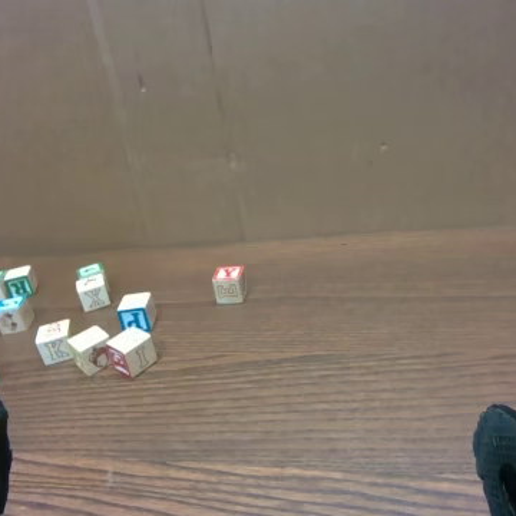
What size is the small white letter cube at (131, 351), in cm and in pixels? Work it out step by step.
Actual size ≈ 4.4 cm
Edges: (112, 365), (152, 338)
Apparent size = √((152 - 112)² + (365 - 338)²) = 48 px
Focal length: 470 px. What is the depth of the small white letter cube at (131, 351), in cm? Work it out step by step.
Depth = focal length × actual size / apparent size = 470 × 4.4 / 48 = 43.1 cm
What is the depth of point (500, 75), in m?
0.51
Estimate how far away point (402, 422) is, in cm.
32.5
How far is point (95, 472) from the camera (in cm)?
32.8
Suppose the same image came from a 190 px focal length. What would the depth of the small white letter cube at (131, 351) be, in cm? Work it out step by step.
Depth = focal length × actual size / apparent size = 190 × 4.4 / 48 = 17.4 cm
